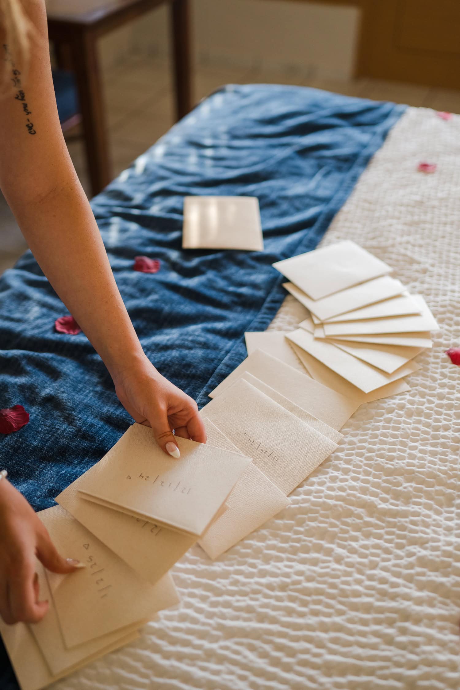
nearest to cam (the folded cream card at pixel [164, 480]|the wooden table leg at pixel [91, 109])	the folded cream card
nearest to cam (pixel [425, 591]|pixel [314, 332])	pixel [425, 591]
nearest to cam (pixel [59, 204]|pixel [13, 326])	pixel [59, 204]
